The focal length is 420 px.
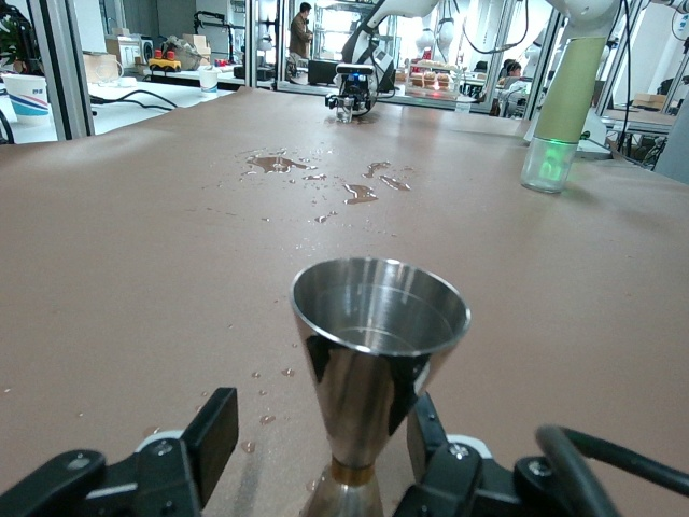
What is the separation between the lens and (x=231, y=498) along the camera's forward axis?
0.582 ft

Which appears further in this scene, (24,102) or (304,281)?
(24,102)

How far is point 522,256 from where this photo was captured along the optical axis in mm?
447

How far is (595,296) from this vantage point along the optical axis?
38.1cm

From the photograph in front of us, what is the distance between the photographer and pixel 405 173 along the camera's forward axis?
715mm

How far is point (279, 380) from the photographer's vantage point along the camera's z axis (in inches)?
9.59

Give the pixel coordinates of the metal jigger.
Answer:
(378,357)

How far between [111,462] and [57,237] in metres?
0.267

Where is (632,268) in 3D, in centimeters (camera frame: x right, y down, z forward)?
(30.7, 0.6, 44.7)

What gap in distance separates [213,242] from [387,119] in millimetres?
1062

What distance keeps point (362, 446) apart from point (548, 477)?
0.155 feet

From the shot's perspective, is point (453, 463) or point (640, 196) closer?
point (453, 463)

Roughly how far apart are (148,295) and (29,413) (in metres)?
0.113

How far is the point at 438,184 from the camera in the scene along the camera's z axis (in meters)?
0.672

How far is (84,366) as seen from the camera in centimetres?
23.6

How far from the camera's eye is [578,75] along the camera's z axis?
0.628 m

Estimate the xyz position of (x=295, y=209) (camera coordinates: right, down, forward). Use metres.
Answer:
(-0.063, -0.064, 0.500)

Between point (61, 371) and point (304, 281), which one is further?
point (61, 371)
